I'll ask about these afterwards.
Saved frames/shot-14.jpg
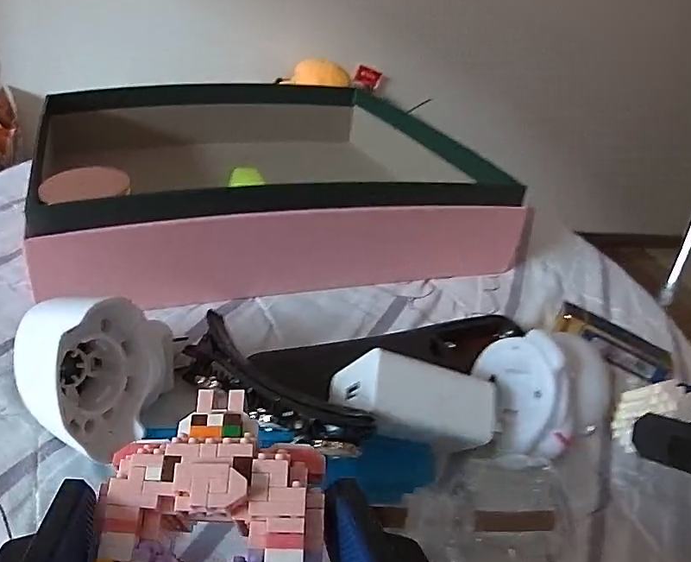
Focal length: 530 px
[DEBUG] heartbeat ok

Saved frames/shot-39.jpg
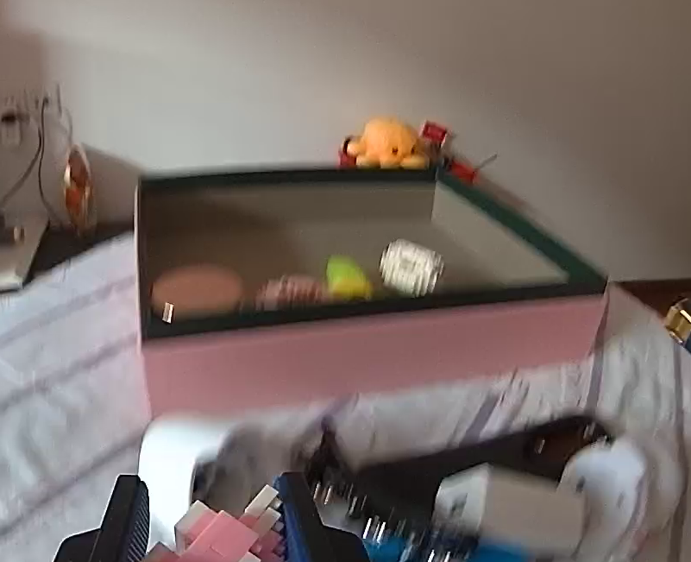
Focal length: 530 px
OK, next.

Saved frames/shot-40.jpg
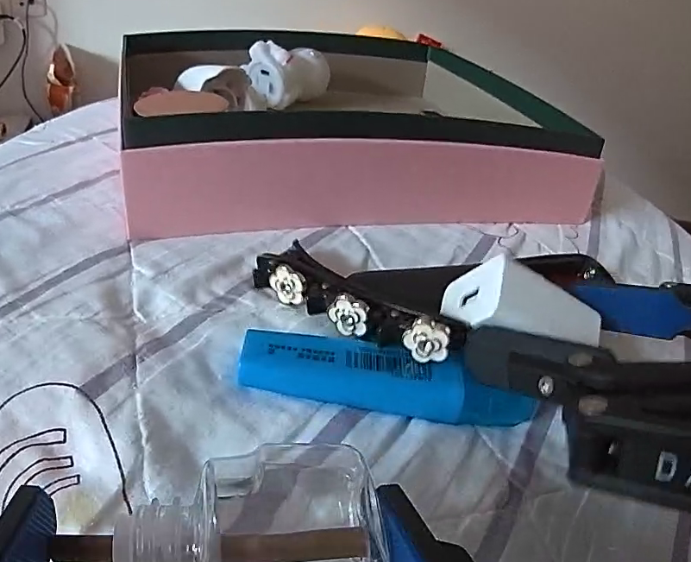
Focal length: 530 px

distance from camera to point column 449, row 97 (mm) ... 457
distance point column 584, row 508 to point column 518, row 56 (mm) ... 1724
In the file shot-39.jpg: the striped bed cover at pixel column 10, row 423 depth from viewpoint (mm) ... 216
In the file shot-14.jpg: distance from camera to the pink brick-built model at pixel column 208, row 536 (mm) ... 144
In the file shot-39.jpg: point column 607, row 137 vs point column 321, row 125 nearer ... point column 321, row 125
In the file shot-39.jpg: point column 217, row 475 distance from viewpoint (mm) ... 172
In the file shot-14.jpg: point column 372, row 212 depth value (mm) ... 269
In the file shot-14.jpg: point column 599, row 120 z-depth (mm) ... 2040
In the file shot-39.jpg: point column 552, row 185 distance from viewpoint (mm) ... 1790
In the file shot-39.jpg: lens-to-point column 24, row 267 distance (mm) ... 967
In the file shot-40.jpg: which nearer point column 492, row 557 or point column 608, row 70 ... point column 492, row 557
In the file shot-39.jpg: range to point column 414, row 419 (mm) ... 265
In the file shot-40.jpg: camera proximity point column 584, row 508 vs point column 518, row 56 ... point column 584, row 508
